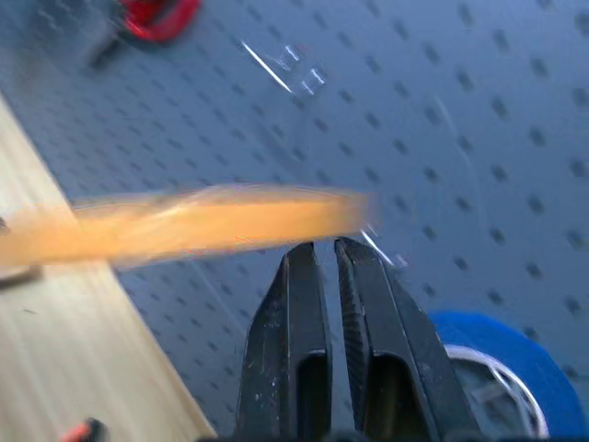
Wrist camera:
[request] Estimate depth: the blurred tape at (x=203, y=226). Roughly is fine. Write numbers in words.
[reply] eight centimetres
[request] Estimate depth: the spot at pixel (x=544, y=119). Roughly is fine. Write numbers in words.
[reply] eighteen centimetres
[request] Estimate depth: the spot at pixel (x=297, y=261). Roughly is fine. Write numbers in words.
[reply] eight centimetres
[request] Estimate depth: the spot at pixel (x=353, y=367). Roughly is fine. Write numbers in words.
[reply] seven centimetres
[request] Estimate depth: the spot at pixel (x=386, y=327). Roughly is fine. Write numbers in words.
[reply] seven centimetres
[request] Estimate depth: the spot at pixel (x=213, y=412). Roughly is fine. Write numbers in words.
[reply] thirty-one centimetres
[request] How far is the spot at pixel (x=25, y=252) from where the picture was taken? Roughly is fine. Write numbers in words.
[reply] eight centimetres
